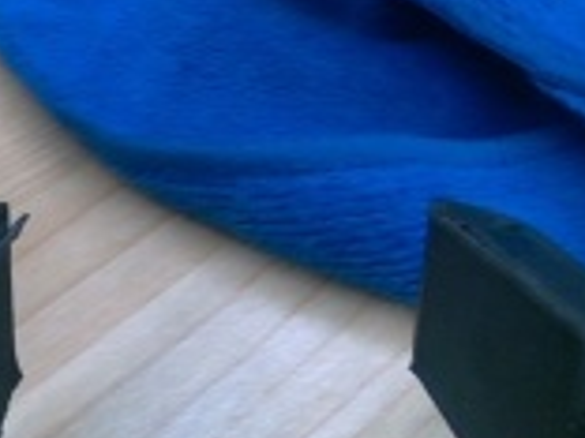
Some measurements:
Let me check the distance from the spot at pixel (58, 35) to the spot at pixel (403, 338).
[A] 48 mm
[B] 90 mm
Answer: [B] 90 mm
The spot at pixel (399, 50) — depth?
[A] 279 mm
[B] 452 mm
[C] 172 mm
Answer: [C] 172 mm
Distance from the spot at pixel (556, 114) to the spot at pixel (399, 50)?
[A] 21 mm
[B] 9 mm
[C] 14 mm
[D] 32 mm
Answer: [D] 32 mm
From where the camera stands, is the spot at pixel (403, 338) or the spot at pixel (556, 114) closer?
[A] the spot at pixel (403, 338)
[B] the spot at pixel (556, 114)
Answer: [A] the spot at pixel (403, 338)
